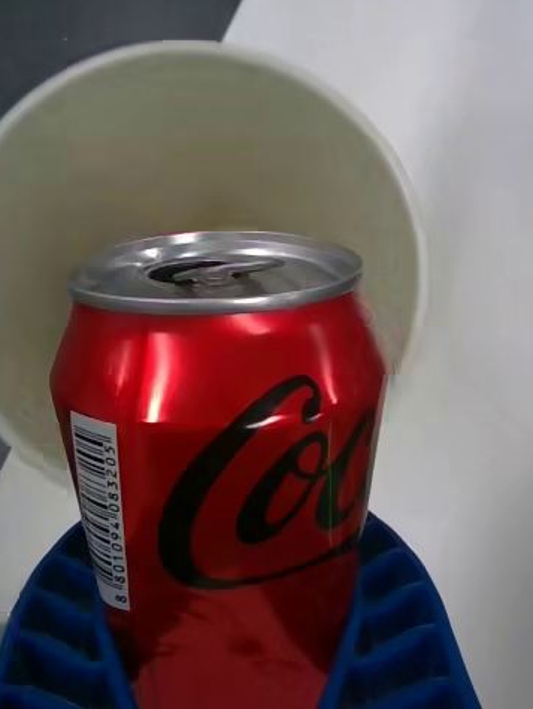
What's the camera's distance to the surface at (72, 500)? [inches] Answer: 17.5 inches
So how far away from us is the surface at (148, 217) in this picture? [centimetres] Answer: 37.9 centimetres
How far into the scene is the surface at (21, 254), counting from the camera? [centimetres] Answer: 28.7 centimetres
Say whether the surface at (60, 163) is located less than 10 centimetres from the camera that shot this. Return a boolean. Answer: False
